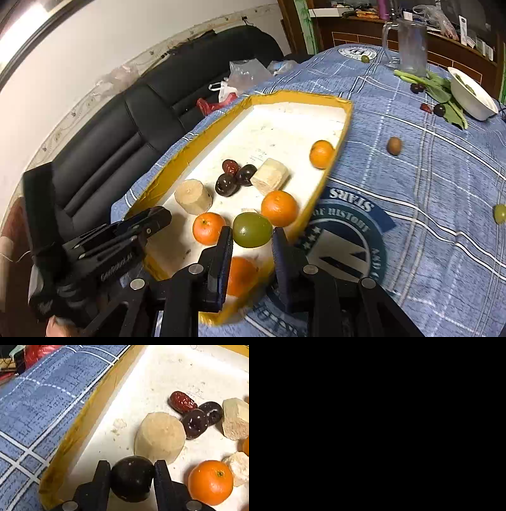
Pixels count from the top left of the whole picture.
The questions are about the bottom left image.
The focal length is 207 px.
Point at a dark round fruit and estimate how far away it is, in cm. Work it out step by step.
Pixel: (132, 478)
Edge pixels: (125, 501), (137, 455)
Span in pixels = √((137 - 125)² + (501 - 455)²) = 48 px
Real span ≈ 2.8 cm
Distance = focal length · real span / span in pixels = 207 · 2.8 / 48 = 12.1 cm
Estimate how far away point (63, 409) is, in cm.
17.2
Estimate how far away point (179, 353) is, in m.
0.292
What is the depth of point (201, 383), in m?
0.252
